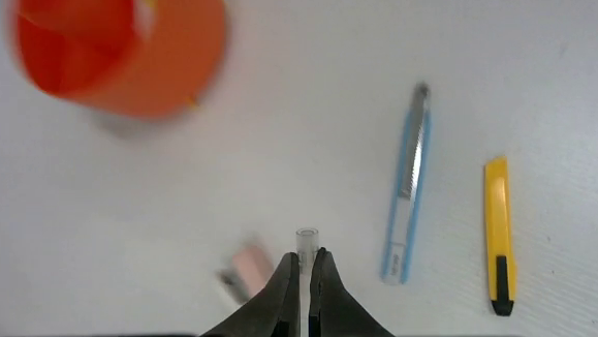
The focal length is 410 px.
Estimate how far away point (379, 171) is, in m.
0.315
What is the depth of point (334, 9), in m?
0.337
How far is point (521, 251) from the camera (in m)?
0.275
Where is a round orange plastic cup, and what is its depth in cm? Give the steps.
Pixel: (83, 53)
Edges: (13, 37), (224, 37)
Size in the image = 224 − 13 = 211 px
Real size ≈ 16.2 cm
Depth = focal length × real size / size in the image = 410 × 16.2 / 211 = 31.5 cm
